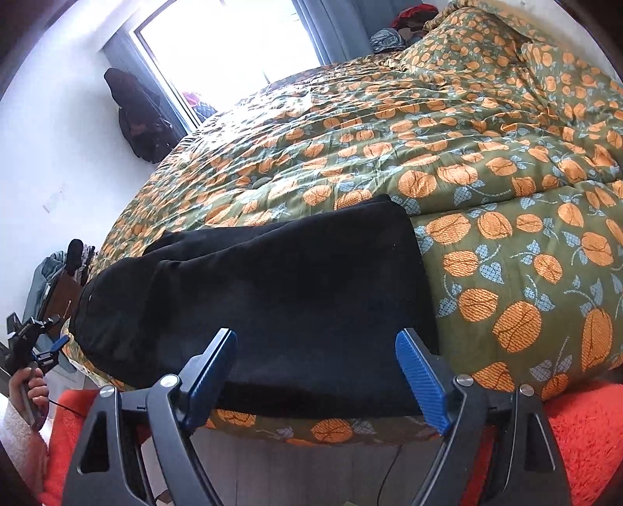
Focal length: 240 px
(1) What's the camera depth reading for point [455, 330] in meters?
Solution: Approximately 0.14 meters
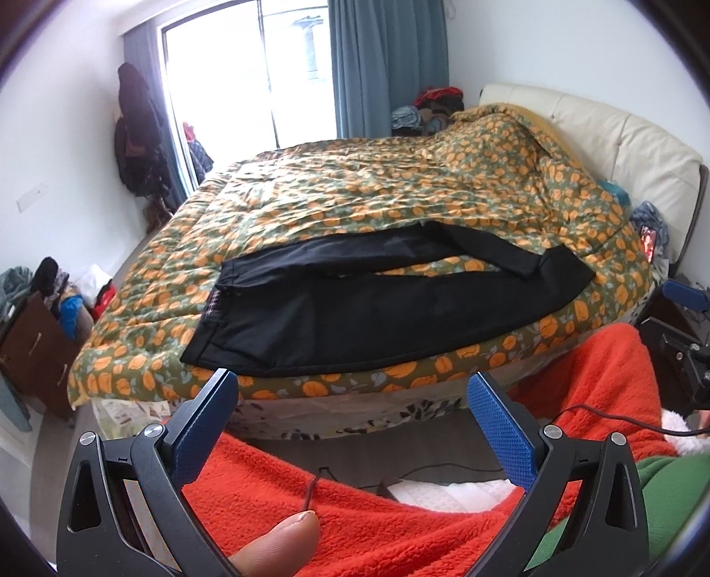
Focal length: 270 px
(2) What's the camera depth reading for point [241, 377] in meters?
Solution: Approximately 0.39 meters
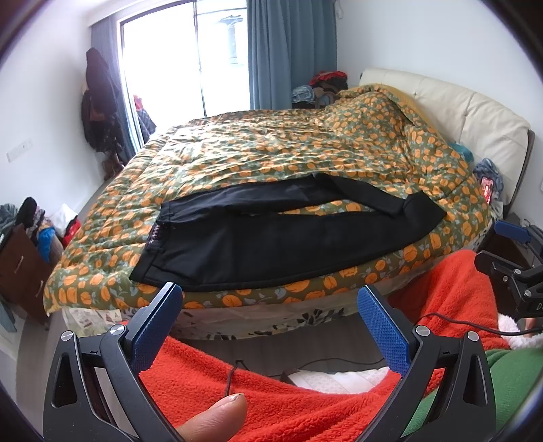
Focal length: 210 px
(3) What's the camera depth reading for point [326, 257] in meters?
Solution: Approximately 0.44 meters
